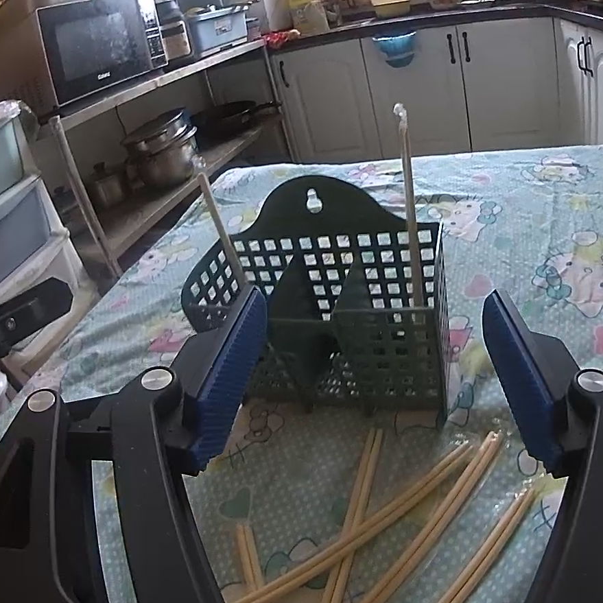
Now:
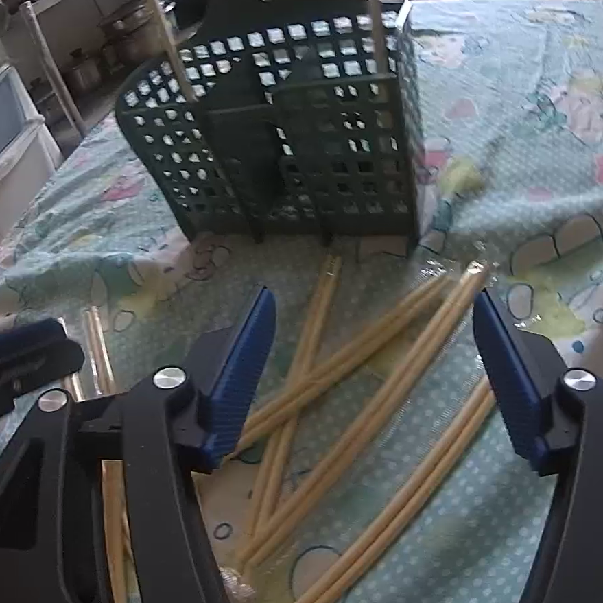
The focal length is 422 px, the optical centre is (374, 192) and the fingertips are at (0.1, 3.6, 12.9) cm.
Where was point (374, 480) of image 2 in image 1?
[415, 598]
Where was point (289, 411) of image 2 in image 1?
[346, 552]
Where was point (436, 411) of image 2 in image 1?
[463, 547]
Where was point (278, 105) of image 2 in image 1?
[335, 322]
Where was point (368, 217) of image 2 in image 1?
[404, 398]
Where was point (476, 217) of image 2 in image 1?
[493, 395]
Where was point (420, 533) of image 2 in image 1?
out of view
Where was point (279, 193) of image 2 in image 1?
[324, 367]
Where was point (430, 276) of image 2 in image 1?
[456, 446]
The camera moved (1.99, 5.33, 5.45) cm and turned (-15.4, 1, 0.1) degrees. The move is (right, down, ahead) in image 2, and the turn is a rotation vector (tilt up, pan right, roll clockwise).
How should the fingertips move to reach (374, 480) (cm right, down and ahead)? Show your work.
In image 1: (415, 598)
Lens distortion: too large to triangulate
Estimated depth ≈ 14.8 cm
Right of the camera ≈ 0.0 cm
Down from the camera ≈ 12.2 cm
Offset = (right, down, depth) - fingertips = (0.0, 12.2, 14.8) - (0.1, 3.6, 12.9) = (-0.1, 8.6, 1.9) cm
Between the fingers? no
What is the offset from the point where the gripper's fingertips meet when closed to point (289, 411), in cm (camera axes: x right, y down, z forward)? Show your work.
In image 1: (346, 552)
Lens distortion: noticeable, but triangulation still works here
Corrected for the turn = (346, 552) rotated by (15.4, -1, -0.1) degrees = (344, 390)
Disparity in x = 344 - 289 = 55 px
Pixels from centre = 344 - 374 = -30 px
Depth = (focal length * move right - pixels from centre * move ahead) / disparity = (422 * 1.99 - (-30) * 5.45) / 55 = (839.78 - (-163.5)) / 55 = 1003.28 / 55 = 18.2 cm
Right of the camera ≈ -4.1 cm
Down from the camera ≈ 10.7 cm
Offset = (right, down, depth) - fingertips = (-4.1, 10.7, 18.2) - (0.1, 3.6, 12.9) = (-4.2, 7.1, 5.3) cm
Between the fingers? no
